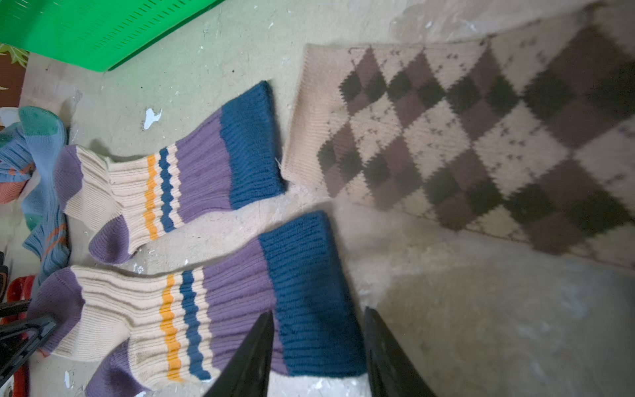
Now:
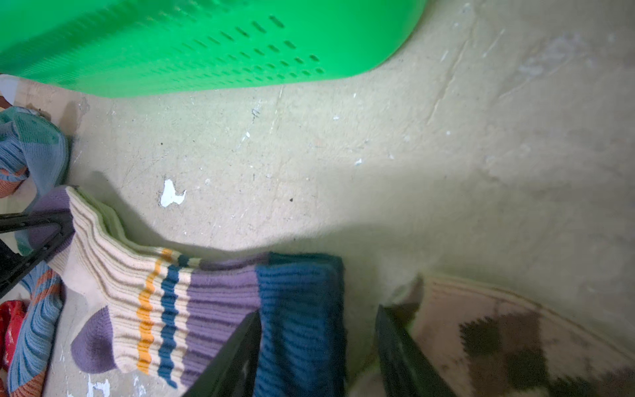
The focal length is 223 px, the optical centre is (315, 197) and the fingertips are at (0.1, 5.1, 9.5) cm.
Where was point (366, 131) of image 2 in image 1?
[274, 4]
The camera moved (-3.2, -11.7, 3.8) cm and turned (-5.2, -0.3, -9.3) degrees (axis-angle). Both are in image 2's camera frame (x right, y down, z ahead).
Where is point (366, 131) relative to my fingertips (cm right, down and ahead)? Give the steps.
Match in image 1: (274, 4)
Lens distortion: small, but non-square pixels can throw off triangulation
Estimated depth ≈ 11.2 cm
Right of the camera ≈ 2.6 cm
Down from the camera ≈ -3.1 cm
Offset = (right, down, depth) - fingertips = (2.6, -3.1, 11.2) - (0.1, 5.1, 9.5) = (2.5, -8.2, 1.7) cm
Between the fingers? no
